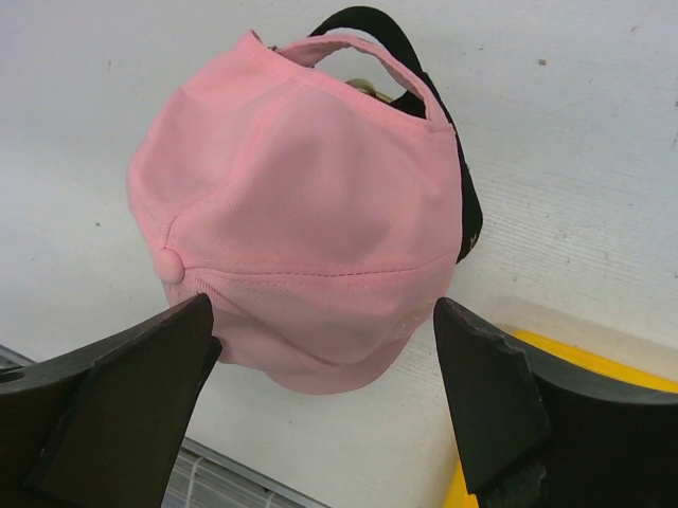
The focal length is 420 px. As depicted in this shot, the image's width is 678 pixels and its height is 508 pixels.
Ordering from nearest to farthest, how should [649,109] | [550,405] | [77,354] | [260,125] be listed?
[550,405] → [77,354] → [260,125] → [649,109]

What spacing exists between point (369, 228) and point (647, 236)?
30.3cm

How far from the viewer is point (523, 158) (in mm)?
379

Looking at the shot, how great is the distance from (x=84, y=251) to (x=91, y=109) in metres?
0.18

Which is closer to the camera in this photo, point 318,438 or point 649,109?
point 649,109

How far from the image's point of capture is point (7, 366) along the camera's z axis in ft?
1.87

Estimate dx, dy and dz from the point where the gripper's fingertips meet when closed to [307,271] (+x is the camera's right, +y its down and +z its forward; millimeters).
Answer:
(-7, -12, 26)

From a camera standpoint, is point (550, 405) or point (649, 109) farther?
point (649, 109)

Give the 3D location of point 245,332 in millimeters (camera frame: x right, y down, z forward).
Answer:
(-45, 35, 199)

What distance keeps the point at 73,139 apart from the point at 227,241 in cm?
50.5

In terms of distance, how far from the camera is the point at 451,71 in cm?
39.6

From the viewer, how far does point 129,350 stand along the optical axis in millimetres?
92

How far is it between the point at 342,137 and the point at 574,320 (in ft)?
1.00

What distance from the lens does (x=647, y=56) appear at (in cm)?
34.9

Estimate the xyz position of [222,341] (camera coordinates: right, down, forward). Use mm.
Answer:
(-60, 42, 213)

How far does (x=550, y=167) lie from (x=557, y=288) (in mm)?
109

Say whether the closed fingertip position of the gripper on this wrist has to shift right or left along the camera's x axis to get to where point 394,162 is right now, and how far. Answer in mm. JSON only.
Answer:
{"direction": "right", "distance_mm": 31}

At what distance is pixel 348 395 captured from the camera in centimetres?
43.1

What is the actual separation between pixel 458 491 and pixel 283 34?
1.571 ft

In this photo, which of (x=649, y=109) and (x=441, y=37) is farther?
(x=441, y=37)

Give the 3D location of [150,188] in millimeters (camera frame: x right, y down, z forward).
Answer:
(-82, -31, 179)

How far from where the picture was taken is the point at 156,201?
173 millimetres

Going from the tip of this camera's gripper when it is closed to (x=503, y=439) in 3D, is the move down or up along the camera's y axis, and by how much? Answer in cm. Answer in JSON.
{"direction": "down", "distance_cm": 2.2}

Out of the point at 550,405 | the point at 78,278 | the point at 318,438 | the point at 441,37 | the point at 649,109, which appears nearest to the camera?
the point at 550,405

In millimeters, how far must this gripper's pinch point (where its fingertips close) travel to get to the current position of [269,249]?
36

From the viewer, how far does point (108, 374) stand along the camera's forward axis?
0.08m

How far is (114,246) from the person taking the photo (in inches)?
20.44
